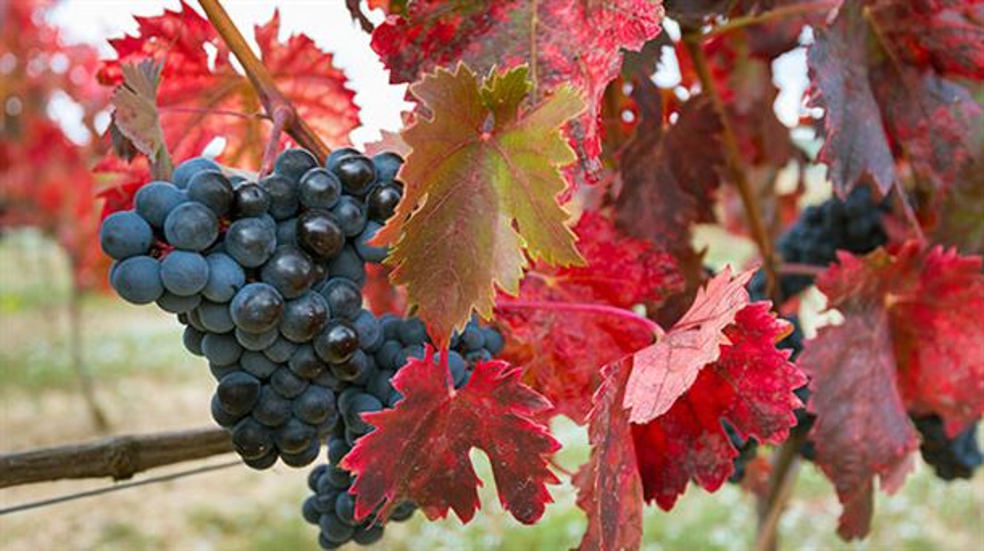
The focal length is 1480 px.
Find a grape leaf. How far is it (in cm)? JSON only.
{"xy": [479, 194], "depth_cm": 44.9}
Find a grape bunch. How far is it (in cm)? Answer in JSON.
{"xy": [265, 284], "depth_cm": 45.9}
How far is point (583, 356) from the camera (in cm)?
56.6
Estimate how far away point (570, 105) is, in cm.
42.8
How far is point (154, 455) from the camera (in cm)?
59.6
